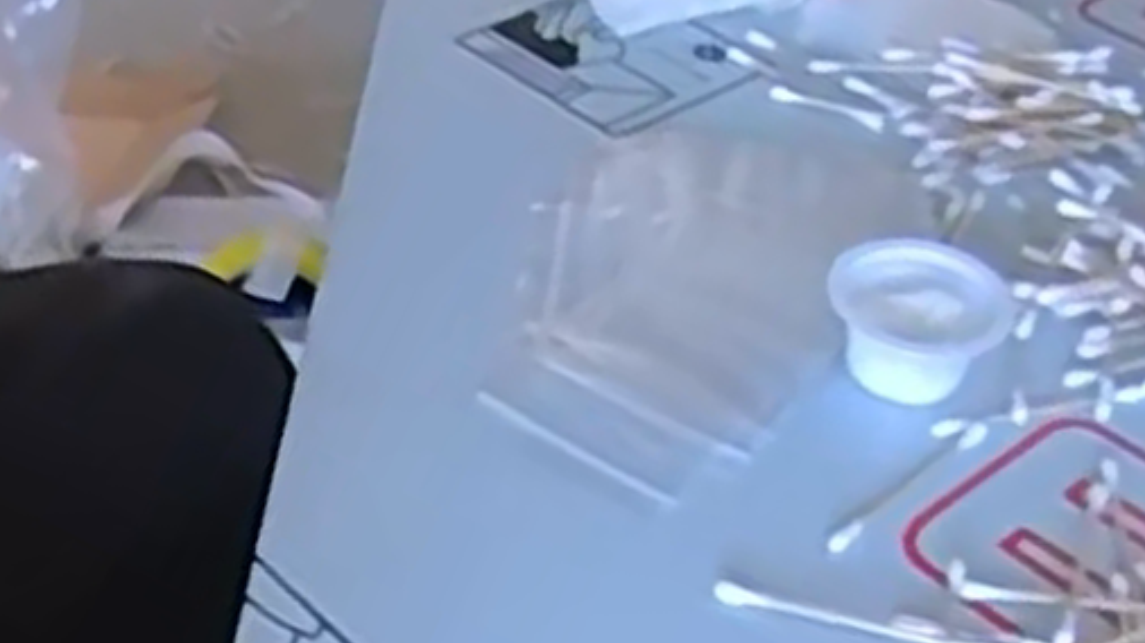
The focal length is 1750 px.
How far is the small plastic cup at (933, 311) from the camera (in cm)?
54.2
